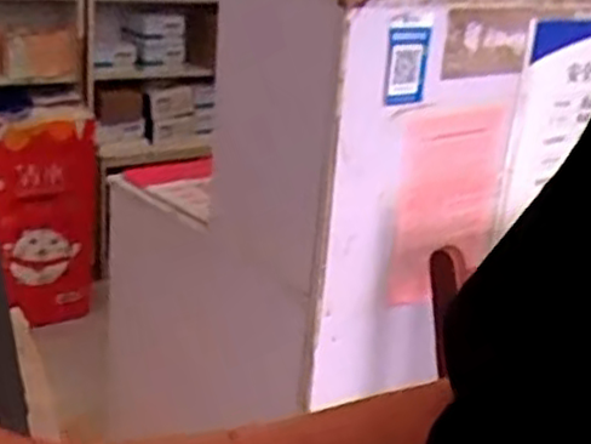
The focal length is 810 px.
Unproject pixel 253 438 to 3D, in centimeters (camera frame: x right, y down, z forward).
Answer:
(-1.9, 9.8, 36.7)

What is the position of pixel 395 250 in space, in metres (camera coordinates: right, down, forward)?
(0.143, 0.041, 1.160)

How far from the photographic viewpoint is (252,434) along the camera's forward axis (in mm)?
367

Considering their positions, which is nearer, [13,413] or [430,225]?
[13,413]

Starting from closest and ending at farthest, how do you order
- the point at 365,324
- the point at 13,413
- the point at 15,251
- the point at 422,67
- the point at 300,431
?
the point at 300,431 < the point at 13,413 < the point at 422,67 < the point at 365,324 < the point at 15,251

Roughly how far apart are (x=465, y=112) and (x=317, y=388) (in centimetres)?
44.5

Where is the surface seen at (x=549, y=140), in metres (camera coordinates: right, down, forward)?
(0.408, -0.132, 1.307)

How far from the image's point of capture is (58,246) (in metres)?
2.757

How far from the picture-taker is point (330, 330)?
112.5 centimetres

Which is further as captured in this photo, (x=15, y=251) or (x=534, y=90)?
(x=15, y=251)

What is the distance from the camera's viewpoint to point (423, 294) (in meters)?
1.244

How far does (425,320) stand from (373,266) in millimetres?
183

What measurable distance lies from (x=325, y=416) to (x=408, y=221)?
786 mm

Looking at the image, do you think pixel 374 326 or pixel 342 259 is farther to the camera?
pixel 374 326

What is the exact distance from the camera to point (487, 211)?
49.84 inches

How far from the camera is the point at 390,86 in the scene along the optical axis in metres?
1.022

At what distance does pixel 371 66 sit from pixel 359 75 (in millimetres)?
26

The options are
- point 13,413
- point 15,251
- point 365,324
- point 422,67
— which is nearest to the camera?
point 13,413

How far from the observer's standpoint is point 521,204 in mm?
1330

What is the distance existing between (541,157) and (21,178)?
6.540 feet

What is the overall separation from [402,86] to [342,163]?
0.448 feet

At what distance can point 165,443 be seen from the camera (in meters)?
0.350

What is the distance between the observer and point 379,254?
113.7 centimetres
